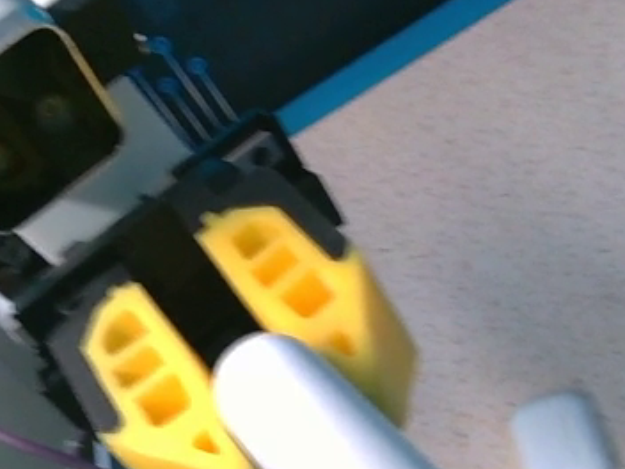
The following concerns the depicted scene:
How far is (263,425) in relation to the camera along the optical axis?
4.64 inches

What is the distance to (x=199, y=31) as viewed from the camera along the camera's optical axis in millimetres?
706

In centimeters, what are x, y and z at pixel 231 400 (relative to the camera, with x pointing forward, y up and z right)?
(12.4, -3.0, -1.5)

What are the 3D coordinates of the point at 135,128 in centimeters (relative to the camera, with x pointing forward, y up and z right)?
(19.1, 2.9, -4.9)

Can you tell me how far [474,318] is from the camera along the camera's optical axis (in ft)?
1.576

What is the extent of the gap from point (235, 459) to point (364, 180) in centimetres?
50.8

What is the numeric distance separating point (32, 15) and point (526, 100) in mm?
515

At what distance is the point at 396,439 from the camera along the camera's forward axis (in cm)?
11.4

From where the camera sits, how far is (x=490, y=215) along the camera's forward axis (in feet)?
1.752

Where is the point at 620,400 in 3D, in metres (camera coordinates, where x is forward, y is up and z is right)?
(0.403, -0.094, 0.173)

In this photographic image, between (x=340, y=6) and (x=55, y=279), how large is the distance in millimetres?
619

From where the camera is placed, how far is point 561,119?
56.7 cm

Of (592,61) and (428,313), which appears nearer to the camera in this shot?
(428,313)

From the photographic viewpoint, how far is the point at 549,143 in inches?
21.91

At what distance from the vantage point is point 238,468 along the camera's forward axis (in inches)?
5.04

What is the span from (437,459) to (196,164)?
0.979 feet

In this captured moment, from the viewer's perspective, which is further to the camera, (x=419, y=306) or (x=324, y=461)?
(x=419, y=306)

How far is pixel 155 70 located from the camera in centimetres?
71.4

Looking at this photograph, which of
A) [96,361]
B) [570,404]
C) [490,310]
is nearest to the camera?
[96,361]

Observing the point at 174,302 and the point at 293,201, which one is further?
the point at 174,302

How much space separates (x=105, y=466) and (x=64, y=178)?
17.19 inches

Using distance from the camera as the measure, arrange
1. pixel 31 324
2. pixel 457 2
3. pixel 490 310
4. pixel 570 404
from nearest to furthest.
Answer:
pixel 31 324
pixel 570 404
pixel 490 310
pixel 457 2

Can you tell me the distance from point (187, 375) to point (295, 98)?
26.11 inches
